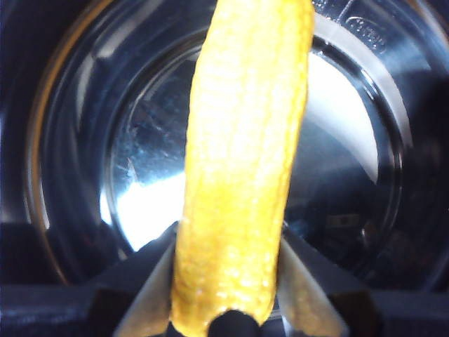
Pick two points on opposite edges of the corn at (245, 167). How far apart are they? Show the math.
Real size: about 3.5 cm
Edge pixels: (185, 162), (290, 172)
Size in the image = sqrt((290 - 185)^2 + (172 - 162)^2) = 105 px
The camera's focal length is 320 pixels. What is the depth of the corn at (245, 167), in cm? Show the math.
Distance from the camera = focal length * real size / size in the image = 320 * 3.5 / 105 = 10.7 cm
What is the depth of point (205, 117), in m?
0.100
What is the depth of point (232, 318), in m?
0.095
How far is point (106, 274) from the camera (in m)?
0.087
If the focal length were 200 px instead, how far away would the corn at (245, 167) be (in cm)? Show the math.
Distance from the camera = focal length * real size / size in the image = 200 * 3.5 / 105 = 6.7 cm
